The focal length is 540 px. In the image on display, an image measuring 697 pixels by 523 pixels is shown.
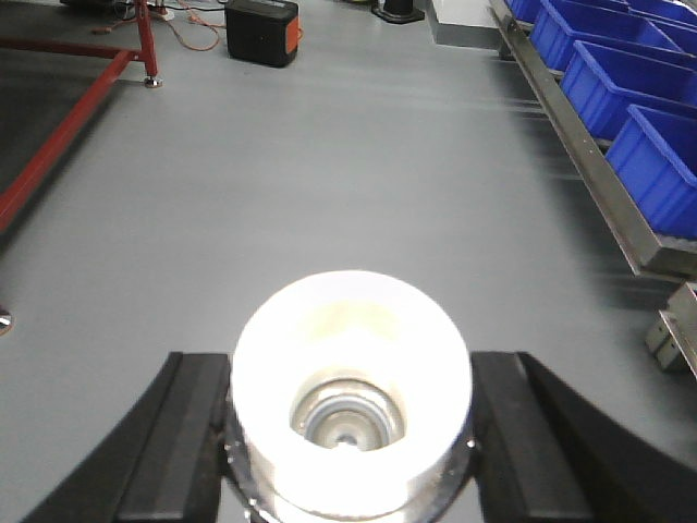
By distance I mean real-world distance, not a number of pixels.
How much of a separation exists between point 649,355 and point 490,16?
1.93m

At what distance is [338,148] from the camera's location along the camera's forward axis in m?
2.09

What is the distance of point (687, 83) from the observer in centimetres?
180.6

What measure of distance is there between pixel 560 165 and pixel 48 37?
91.59 inches

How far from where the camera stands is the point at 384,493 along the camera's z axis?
0.319 ft

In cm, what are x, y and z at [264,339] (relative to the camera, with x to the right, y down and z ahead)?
(-1.7, 1.9, 10.7)

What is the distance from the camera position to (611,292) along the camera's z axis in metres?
1.63

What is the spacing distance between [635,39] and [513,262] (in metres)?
1.18

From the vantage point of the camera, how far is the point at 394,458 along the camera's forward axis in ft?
0.32

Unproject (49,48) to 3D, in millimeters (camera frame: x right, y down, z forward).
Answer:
(-1234, -809, 2247)

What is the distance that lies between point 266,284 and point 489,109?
139.8 centimetres

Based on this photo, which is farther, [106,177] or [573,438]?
[106,177]

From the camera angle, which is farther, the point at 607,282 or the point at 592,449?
the point at 607,282

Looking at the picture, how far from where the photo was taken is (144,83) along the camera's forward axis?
2.31 meters

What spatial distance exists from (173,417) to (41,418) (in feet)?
4.41

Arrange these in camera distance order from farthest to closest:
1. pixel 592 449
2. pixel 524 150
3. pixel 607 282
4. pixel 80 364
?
pixel 524 150
pixel 607 282
pixel 80 364
pixel 592 449

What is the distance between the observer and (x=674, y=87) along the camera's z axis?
5.954ft

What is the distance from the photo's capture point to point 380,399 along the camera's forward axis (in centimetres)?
11.1

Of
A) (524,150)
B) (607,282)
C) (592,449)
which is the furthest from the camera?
(524,150)

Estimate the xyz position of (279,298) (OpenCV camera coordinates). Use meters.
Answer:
(-0.014, 0.011, 0.112)

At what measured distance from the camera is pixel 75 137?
2006 millimetres

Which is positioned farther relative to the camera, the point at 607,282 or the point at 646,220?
the point at 607,282

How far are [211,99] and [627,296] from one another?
5.662 ft
